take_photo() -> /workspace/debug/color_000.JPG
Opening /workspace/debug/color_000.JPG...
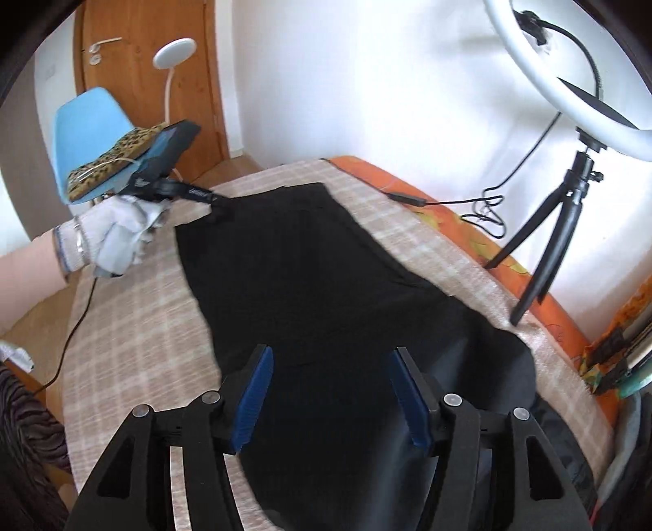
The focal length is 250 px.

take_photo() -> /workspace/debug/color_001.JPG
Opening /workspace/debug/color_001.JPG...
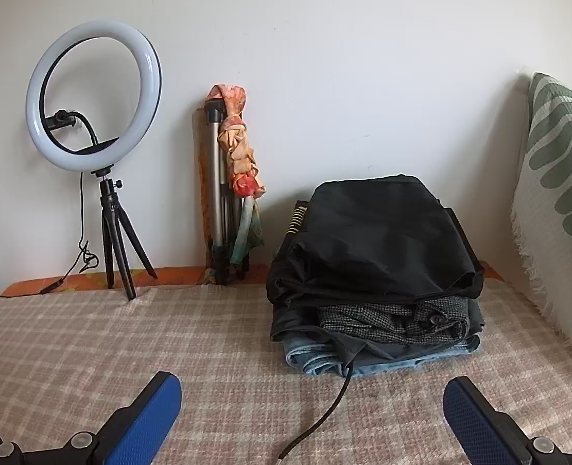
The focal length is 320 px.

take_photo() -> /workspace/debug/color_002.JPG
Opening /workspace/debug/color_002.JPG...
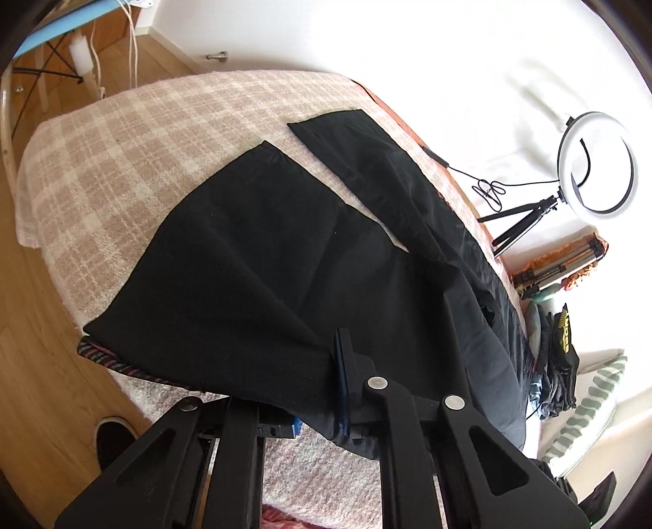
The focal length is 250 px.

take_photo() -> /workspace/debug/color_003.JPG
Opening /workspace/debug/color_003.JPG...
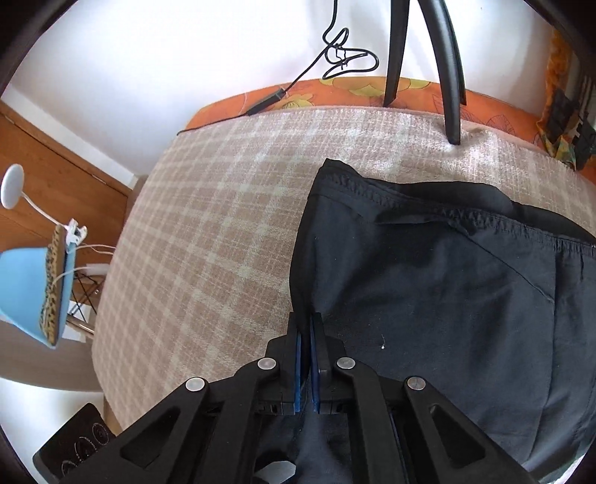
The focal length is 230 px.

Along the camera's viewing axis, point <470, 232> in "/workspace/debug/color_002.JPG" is 380 mm out.
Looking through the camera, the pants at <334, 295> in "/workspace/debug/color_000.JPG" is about 248 mm away.
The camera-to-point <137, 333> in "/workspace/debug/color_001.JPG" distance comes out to 402 mm.
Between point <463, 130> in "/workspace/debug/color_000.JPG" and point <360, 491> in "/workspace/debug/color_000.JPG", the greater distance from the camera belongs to point <463, 130> in "/workspace/debug/color_000.JPG".
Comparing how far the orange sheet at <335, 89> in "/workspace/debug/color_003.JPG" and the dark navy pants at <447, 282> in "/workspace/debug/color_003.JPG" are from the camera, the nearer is the dark navy pants.
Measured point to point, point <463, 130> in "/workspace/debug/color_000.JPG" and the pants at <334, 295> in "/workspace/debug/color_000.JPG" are 321 mm apart.
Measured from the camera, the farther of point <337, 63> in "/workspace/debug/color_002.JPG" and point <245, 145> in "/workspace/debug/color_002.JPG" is point <337, 63> in "/workspace/debug/color_002.JPG".
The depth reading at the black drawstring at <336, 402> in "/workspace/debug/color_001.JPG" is 267 mm.
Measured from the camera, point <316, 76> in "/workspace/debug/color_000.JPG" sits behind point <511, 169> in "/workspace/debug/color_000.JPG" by 262 mm.
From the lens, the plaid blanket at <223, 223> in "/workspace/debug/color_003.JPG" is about 225 mm away.
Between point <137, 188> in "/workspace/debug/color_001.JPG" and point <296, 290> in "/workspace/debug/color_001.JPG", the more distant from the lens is point <137, 188> in "/workspace/debug/color_001.JPG".
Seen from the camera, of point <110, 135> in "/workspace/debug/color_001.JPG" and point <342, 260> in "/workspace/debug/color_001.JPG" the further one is point <110, 135> in "/workspace/debug/color_001.JPG".
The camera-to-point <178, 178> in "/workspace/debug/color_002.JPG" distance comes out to 138 mm.
